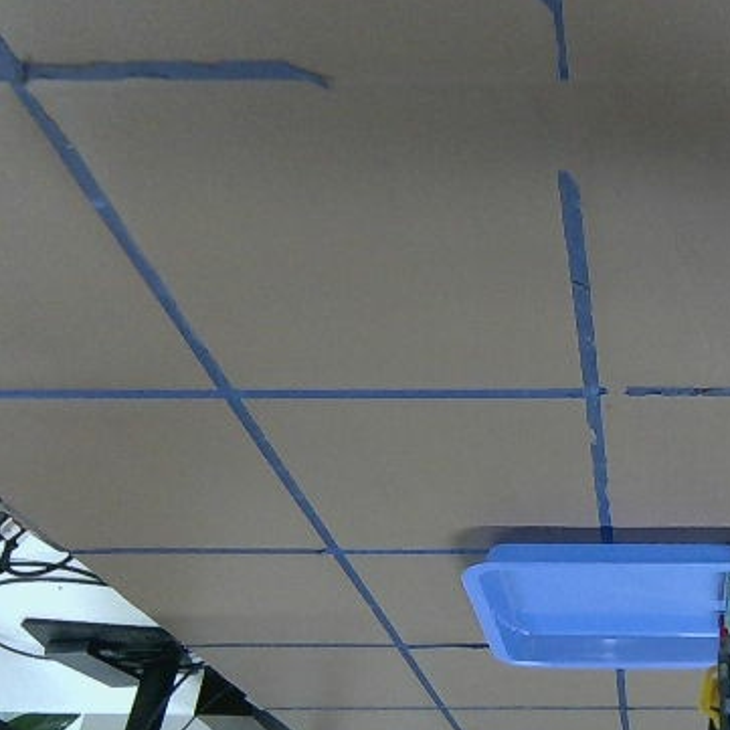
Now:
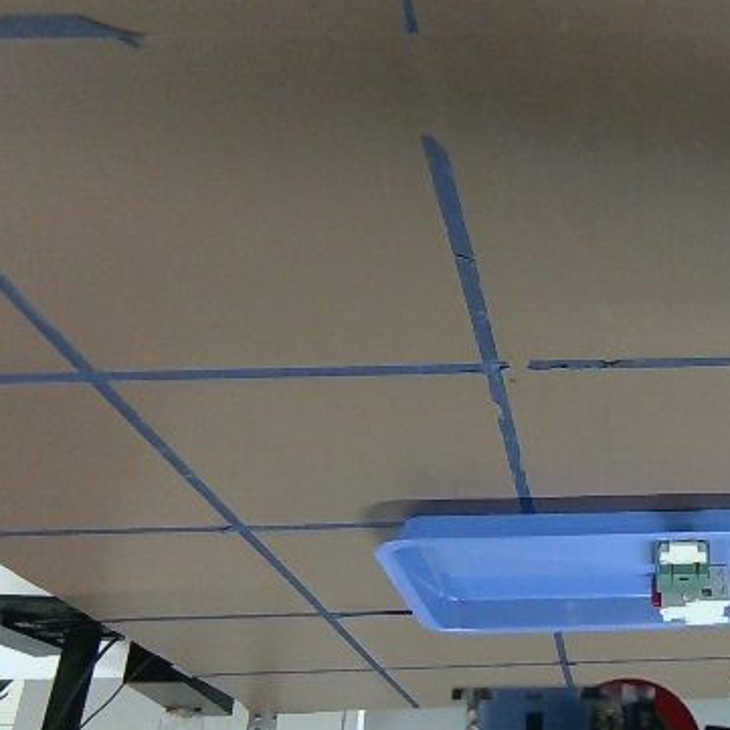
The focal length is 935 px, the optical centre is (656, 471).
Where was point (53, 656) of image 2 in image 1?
[130, 686]
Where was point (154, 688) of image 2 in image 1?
[223, 721]
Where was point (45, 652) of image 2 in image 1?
[123, 682]
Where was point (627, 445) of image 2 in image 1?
[709, 475]
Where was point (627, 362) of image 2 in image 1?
[717, 391]
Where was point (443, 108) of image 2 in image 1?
[580, 147]
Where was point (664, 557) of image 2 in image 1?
out of view
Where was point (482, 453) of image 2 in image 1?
[572, 480]
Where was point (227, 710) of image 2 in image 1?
out of view
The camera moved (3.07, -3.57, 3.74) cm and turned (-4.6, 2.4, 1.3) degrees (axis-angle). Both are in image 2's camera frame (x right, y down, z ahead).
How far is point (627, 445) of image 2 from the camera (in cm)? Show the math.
In image 1: (709, 475)
Lens distortion: small
With the camera's turn undone = (709, 475) rotated by (4.6, -2.4, -1.3) degrees = (669, 399)
Parallax in y = 399 − 445 = -46 px
Pixels from centre = 399 − 471 = -72 px
Depth = (focal length × move down − pixels from centre × move ahead) ÷ parallax = (935 × (-3.57) − (-72) × 3.74) ÷ (-46) = (-3337.95 − (-269.28)) ÷ (-46) = -3068.67 ÷ (-46) = 66.7 cm
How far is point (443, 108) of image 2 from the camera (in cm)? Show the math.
In image 1: (580, 147)
Lens distortion: small
With the camera's turn undone = (580, 147) rotated by (4.6, -2.4, -1.3) degrees = (529, 61)
Parallax in x = 529 − 443 = 86 px
Pixels from centre = 529 − 656 = -127 px
Depth = (focal length × move right − pixels from centre × move ahead) ÷ parallax = (935 × 3.07 − (-127) × 3.74) ÷ 86 = (2870.45 − (-474.98)) ÷ 86 = 3345.43 ÷ 86 = 38.9 cm
